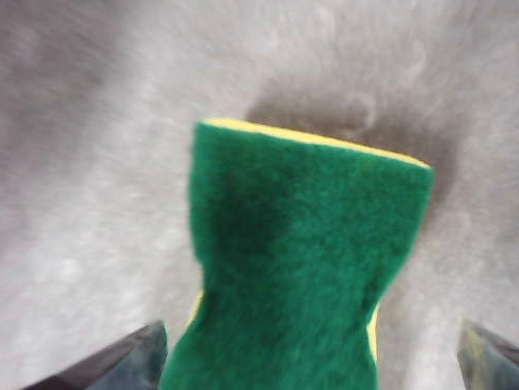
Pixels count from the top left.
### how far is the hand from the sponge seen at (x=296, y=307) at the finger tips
0.9 cm

